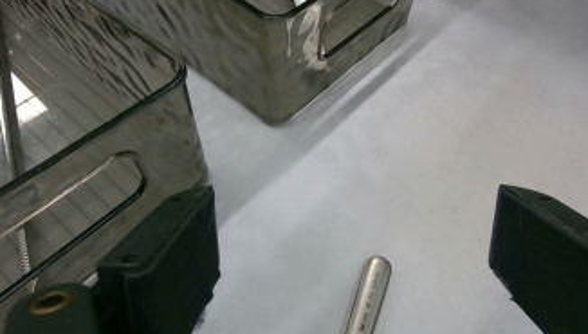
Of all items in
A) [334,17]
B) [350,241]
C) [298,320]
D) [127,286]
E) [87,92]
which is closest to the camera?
[127,286]

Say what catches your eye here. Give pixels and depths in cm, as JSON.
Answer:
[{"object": "metal utensil handle", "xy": [361, 318], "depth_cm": 17.5}]

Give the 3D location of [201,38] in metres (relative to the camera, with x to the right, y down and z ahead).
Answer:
(-0.052, -0.073, 0.230)

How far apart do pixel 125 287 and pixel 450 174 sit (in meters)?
0.199

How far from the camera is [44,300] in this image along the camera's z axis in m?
0.066

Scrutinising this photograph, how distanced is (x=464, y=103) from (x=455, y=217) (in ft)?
0.288

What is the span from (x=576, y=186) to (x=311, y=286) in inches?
6.65

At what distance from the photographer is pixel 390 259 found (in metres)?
0.195

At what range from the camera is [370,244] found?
0.652 feet

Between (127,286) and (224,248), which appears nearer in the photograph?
(127,286)

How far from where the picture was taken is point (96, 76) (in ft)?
0.837

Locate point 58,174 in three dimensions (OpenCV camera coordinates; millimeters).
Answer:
(-78, 3, 137)

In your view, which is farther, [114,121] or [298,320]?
[298,320]

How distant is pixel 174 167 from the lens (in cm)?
18.5

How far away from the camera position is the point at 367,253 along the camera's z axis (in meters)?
0.196

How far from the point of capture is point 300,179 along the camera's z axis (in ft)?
0.723

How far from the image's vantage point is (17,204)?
13.2cm

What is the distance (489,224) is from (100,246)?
19.4cm
